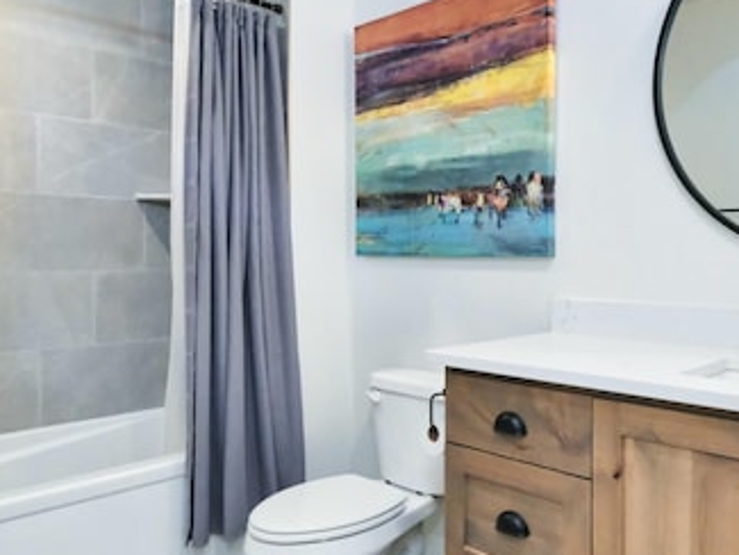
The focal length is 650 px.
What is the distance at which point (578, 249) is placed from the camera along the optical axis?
5.99ft

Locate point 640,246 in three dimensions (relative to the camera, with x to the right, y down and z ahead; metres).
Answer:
(0.74, -0.08, 1.69)

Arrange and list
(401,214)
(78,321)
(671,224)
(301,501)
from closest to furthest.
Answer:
(671,224), (301,501), (401,214), (78,321)

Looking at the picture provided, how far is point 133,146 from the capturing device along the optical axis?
2.93m

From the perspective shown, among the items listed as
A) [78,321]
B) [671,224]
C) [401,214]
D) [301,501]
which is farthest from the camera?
[78,321]

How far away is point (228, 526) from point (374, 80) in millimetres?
1639

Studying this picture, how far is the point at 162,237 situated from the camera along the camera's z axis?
9.93 feet

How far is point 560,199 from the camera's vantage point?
1874 millimetres

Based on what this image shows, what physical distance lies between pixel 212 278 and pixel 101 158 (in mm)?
1001

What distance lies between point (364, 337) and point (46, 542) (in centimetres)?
119

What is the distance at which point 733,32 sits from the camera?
59.3 inches

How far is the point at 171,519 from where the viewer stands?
2204mm

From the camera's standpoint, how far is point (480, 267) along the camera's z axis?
211 centimetres

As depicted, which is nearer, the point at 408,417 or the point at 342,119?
the point at 408,417

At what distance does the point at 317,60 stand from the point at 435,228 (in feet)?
2.73

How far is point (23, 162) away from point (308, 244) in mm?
1153

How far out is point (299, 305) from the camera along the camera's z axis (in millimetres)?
2492

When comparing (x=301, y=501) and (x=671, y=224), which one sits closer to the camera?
(x=671, y=224)

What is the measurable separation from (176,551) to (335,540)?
0.74 meters

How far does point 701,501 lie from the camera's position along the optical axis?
108 cm

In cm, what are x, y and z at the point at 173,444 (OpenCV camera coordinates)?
(-65, 56, 228)

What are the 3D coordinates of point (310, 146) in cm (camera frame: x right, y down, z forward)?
(-21, -50, 249)

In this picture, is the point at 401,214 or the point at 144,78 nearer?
the point at 401,214
